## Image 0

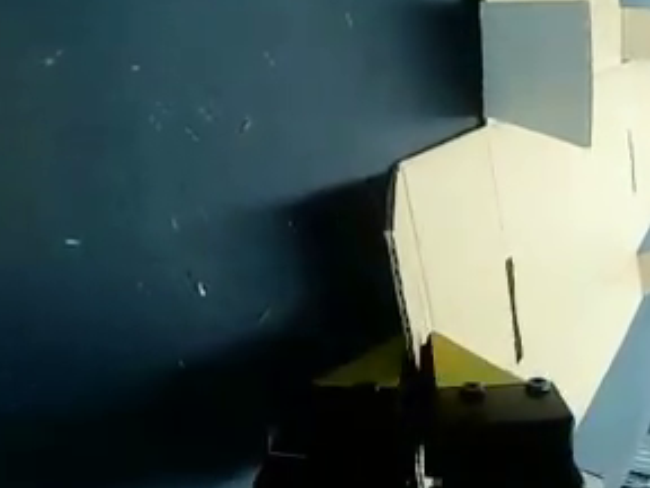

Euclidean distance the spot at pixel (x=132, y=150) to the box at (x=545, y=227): 0.15 m
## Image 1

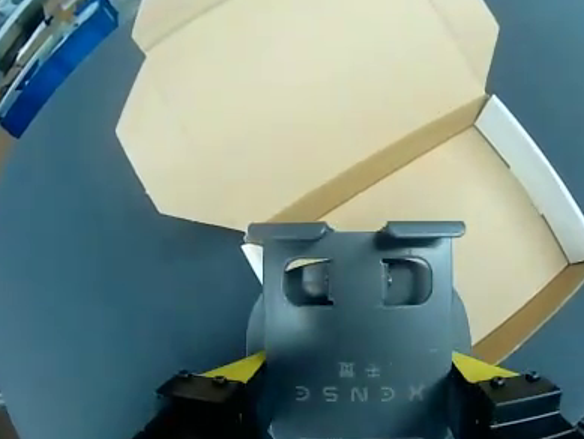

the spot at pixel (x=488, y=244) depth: 0.20 m
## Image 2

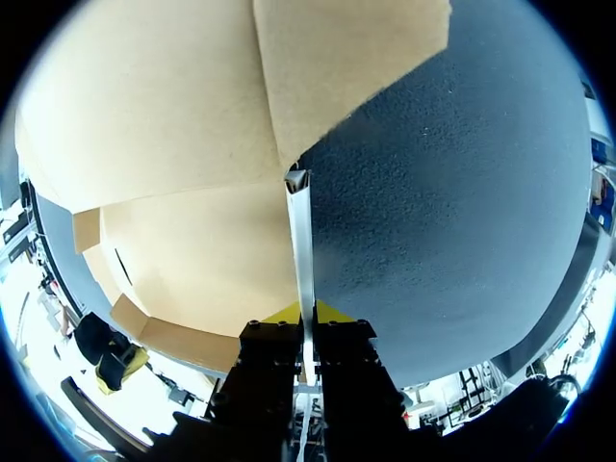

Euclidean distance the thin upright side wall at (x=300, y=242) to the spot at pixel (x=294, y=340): 0.04 m
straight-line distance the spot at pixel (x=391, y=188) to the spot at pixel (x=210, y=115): 0.10 m
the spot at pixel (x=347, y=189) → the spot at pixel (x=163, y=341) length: 0.21 m
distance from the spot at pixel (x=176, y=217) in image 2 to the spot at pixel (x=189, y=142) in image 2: 0.05 m
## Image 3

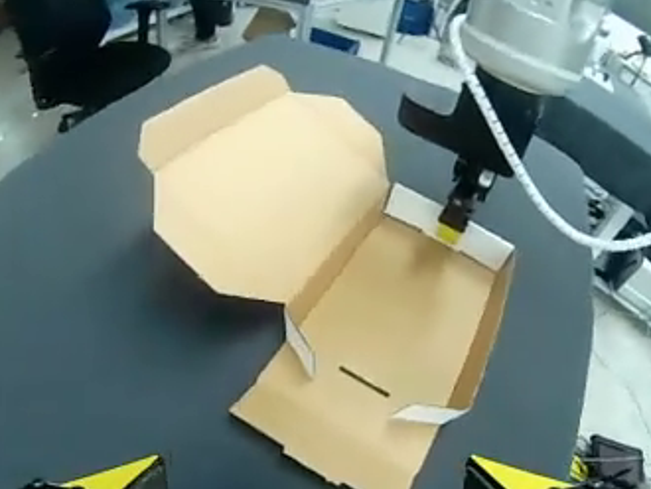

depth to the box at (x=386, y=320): 0.35 m
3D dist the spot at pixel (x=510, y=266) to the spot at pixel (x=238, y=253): 0.26 m
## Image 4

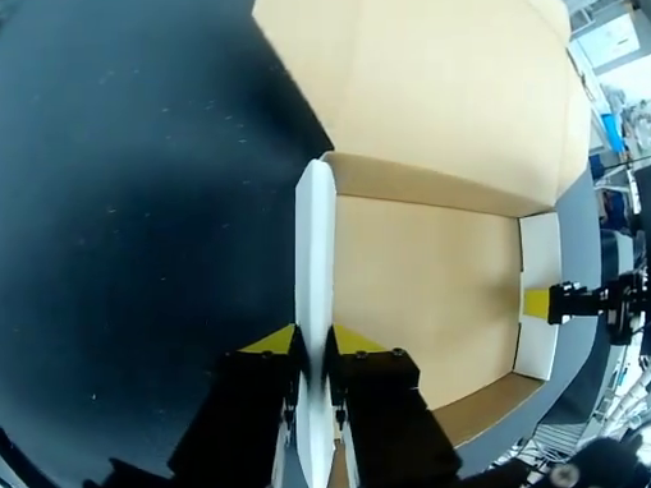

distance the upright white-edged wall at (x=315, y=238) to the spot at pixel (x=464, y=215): 0.12 m
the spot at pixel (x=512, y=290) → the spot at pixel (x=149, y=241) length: 0.25 m
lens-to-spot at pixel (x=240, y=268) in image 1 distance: 0.23 m
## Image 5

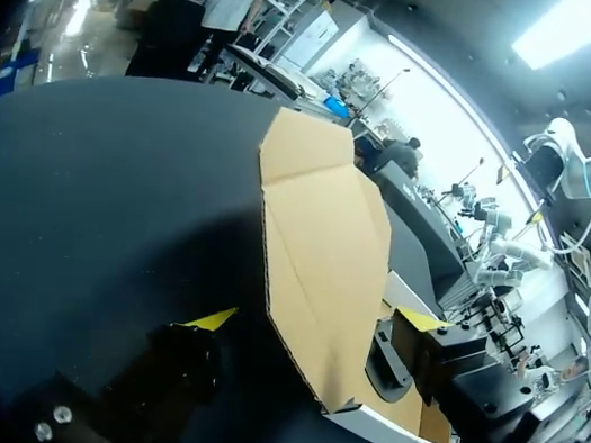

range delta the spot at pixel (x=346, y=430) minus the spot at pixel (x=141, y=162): -0.06 m
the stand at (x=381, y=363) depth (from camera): 0.20 m
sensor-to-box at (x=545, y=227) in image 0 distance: 0.17 m
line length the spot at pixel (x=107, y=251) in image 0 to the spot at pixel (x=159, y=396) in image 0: 0.03 m
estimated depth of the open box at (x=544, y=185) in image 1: 0.17 m
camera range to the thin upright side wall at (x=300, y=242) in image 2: 0.07 m
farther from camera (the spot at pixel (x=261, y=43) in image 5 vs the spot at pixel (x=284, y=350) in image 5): the spot at pixel (x=261, y=43) in image 5
